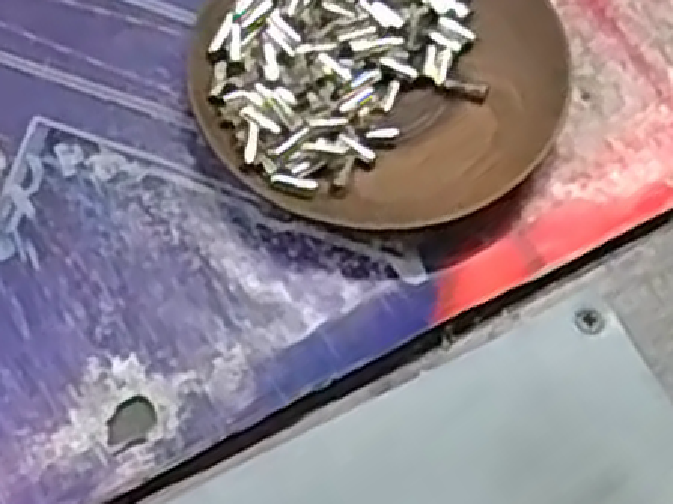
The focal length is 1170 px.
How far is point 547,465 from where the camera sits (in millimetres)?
310

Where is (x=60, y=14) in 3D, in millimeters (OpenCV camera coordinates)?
(-91, -79, 384)

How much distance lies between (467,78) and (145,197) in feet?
0.35

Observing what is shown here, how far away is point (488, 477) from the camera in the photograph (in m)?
0.31

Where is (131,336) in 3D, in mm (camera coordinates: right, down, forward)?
(-58, 24, 334)

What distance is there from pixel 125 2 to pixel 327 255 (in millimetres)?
114

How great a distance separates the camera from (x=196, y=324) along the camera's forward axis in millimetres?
336

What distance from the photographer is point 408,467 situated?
12.33 inches

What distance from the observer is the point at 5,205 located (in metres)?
0.35

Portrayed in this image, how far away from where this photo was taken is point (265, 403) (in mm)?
322

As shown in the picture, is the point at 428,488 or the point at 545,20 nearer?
the point at 428,488

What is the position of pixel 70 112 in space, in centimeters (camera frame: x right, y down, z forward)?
(-8.4, -4.4, 36.6)

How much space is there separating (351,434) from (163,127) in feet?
0.38

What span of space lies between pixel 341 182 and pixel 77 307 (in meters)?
0.09

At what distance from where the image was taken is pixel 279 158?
34.6 cm

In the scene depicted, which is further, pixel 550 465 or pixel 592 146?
pixel 592 146

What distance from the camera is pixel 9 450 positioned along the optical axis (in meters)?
0.32

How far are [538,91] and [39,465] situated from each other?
7.20 inches

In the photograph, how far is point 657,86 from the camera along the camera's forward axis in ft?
1.24

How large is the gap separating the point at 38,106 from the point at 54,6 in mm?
39

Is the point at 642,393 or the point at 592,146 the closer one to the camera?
the point at 642,393
